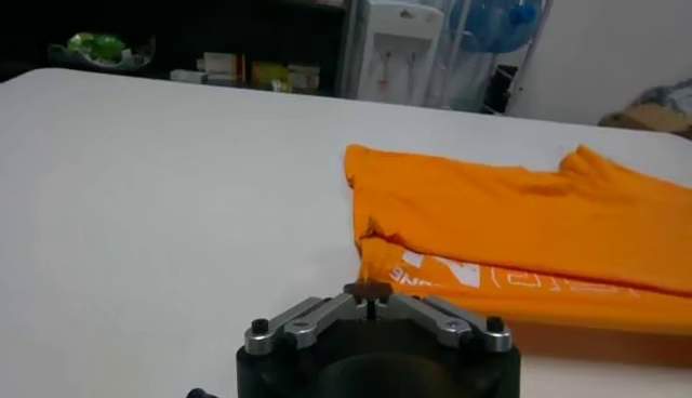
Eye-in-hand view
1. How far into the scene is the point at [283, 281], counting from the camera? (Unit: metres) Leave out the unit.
0.272
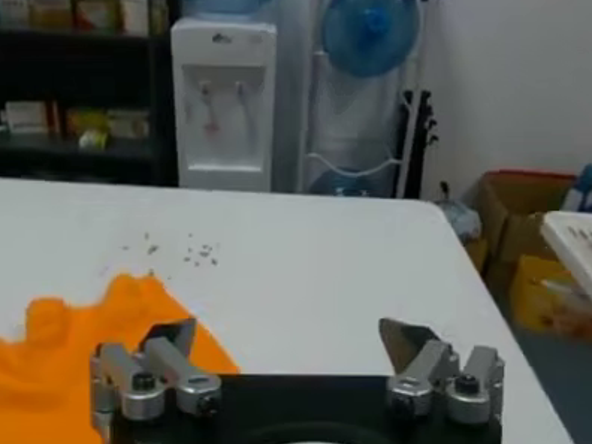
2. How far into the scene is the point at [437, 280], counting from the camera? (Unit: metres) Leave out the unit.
0.489
